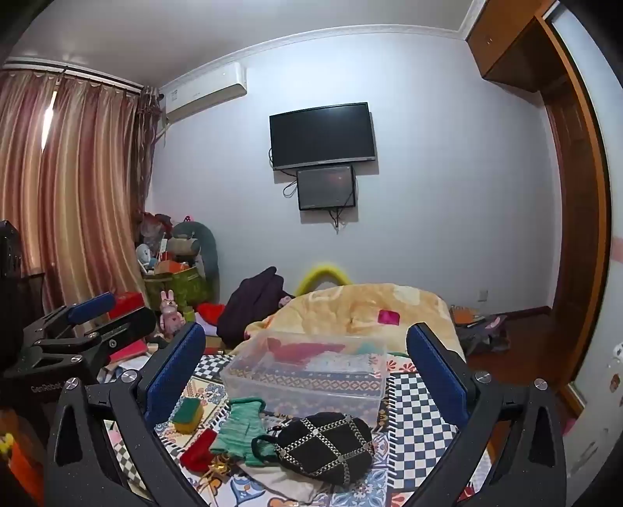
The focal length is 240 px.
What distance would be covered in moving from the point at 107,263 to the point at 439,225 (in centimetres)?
251.3

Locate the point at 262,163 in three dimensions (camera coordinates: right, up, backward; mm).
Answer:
(-324, 732, -1732)

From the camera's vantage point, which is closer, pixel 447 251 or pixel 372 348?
pixel 372 348

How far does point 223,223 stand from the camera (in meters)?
1.904

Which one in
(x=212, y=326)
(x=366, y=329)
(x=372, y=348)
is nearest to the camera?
(x=372, y=348)

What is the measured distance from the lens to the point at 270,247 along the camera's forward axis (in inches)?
72.81

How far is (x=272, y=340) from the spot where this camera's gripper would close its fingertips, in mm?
391

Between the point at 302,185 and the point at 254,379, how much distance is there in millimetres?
1412

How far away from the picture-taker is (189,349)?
0.322 feet

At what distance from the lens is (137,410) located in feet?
0.168

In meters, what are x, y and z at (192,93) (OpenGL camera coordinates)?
(-1.002, 1.470, -1.605)

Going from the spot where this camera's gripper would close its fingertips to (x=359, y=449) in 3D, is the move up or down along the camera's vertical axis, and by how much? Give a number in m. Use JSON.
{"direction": "down", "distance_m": 0.200}

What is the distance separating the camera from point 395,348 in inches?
26.14

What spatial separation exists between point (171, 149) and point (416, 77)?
88.40 inches

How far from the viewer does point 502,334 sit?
3.815 feet

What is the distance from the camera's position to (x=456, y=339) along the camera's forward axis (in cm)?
69.5

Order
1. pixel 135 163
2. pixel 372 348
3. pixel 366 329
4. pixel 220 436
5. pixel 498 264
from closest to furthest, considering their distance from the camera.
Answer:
pixel 220 436 < pixel 372 348 < pixel 366 329 < pixel 498 264 < pixel 135 163

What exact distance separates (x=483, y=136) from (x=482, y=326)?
1377 mm

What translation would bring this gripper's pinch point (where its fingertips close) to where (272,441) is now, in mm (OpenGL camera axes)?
(-42, -194, -109)

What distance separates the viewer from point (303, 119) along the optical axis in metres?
1.524

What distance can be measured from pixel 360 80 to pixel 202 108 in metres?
1.402

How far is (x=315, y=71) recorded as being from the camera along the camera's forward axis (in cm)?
147.9

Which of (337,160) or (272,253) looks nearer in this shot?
(337,160)

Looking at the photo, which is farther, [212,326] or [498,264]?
[498,264]

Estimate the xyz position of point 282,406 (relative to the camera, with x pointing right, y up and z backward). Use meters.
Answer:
(-0.034, -0.231, -0.326)

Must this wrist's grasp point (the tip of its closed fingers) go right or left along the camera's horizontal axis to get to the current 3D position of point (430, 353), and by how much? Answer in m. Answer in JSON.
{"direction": "right", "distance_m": 0.056}

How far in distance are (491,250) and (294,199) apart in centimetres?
157.8
